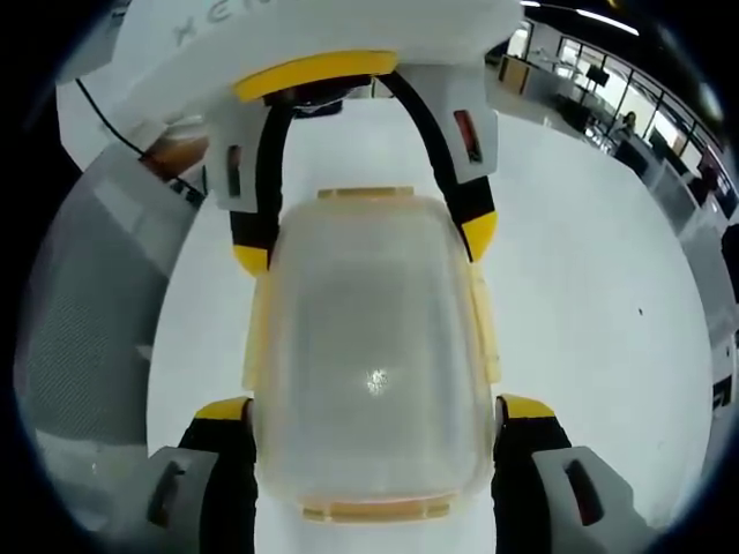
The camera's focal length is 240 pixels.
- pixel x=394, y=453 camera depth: 10.9 cm
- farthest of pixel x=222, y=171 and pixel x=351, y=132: pixel x=351, y=132
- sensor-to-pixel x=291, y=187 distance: 26.6 cm
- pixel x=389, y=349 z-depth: 13.8 cm
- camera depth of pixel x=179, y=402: 14.9 cm
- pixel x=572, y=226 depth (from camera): 24.6 cm
